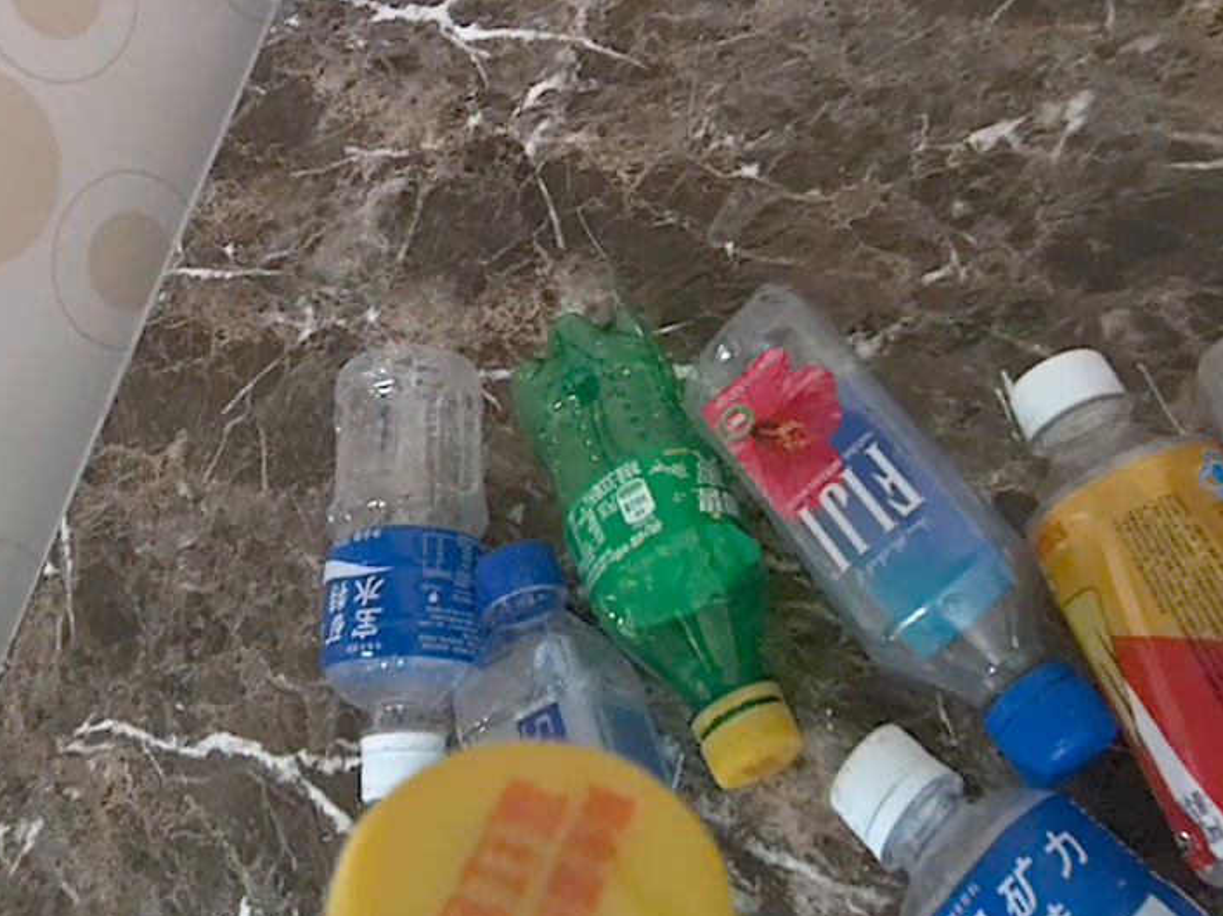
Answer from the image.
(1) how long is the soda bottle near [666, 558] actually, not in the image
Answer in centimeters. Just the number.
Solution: 16.3
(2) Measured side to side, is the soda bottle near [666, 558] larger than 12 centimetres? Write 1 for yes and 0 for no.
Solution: 0
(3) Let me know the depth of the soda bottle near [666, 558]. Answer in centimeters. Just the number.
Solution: 37.8
